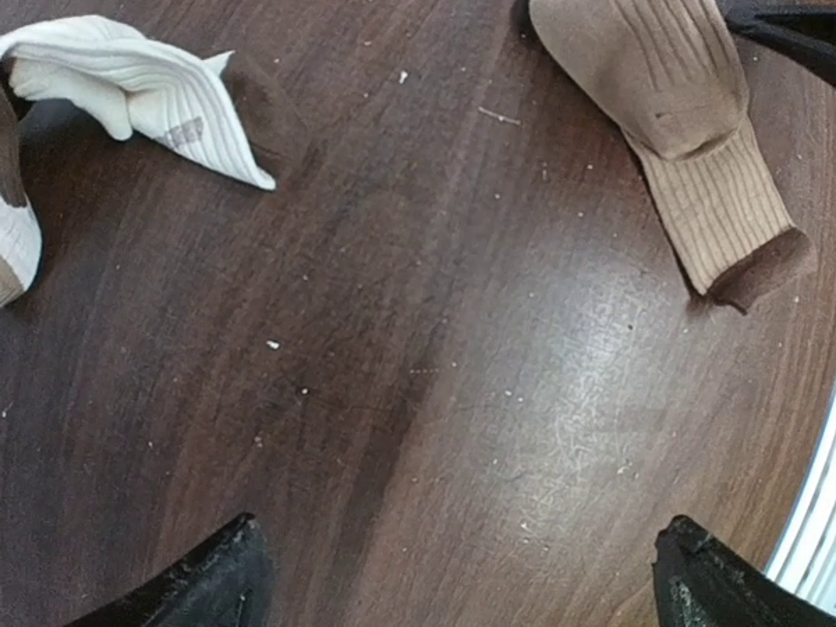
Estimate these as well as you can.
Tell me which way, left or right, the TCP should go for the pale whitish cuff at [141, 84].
Left.
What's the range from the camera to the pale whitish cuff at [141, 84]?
Roughly 137 millimeters.
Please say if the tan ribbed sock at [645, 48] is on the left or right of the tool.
Right.
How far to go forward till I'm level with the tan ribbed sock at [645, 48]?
Roughly 115 millimeters.
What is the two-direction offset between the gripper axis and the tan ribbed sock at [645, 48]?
69 millimeters to the right / 114 millimeters up.
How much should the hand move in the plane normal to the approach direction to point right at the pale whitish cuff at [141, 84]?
122 millimeters to the left / 107 millimeters up.
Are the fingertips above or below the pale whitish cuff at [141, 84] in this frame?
Below.
